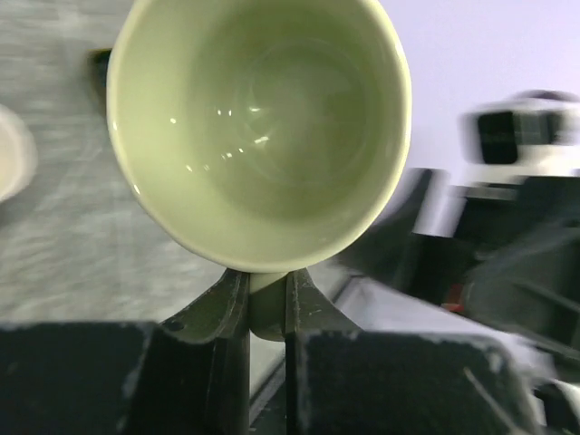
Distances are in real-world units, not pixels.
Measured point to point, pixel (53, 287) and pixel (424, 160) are 620mm apart.
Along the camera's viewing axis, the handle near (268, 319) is 118mm out.
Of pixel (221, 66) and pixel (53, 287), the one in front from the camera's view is pixel (221, 66).
